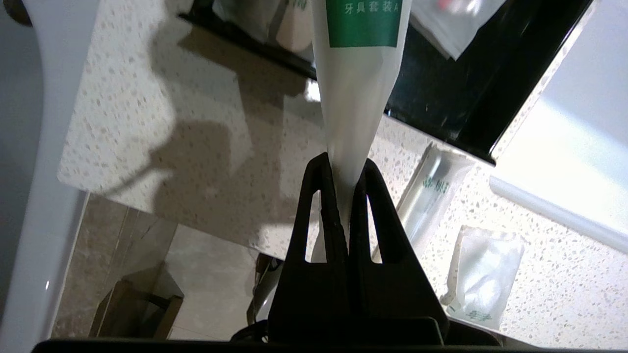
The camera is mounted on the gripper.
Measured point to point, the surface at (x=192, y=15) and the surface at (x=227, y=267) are 120.1 cm apart.
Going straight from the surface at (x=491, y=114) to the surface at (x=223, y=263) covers 120.4 cm.
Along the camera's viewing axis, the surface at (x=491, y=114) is 21.9 cm out.
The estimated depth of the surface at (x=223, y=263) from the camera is 126.0 cm.
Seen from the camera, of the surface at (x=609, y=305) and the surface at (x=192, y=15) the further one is the surface at (x=609, y=305).
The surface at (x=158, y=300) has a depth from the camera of 127.3 cm.
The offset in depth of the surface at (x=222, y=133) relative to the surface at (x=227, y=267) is -103.1 cm.
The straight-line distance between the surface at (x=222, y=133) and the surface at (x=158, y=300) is 128.5 cm.
